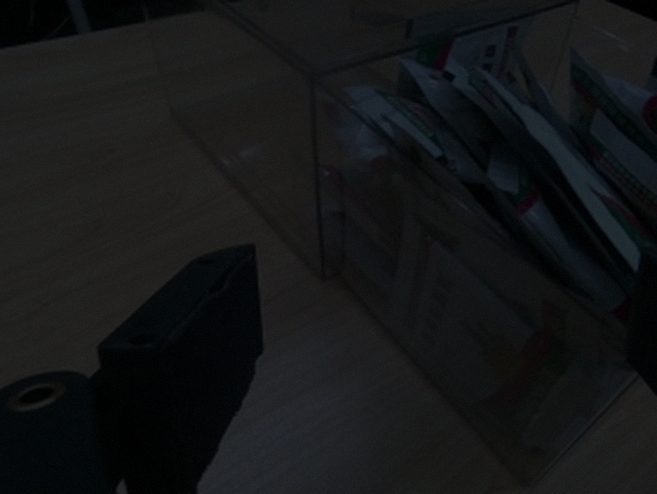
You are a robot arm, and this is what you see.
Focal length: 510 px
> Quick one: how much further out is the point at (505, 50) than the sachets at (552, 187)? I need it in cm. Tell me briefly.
8cm more distance.
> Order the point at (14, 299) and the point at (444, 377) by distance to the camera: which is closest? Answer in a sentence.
The point at (444, 377) is closest.
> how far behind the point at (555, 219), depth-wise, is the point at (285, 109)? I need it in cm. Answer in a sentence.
I'd say 5cm.
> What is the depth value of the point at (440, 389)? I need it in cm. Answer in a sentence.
I'd estimate 21cm.
